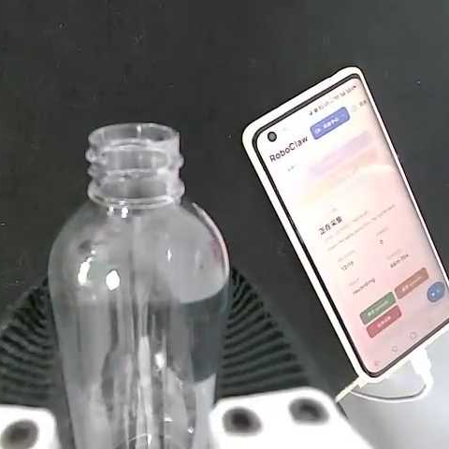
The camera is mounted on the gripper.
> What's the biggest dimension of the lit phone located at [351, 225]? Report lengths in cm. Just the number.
15.5
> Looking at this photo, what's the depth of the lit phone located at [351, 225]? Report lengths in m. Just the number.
0.221
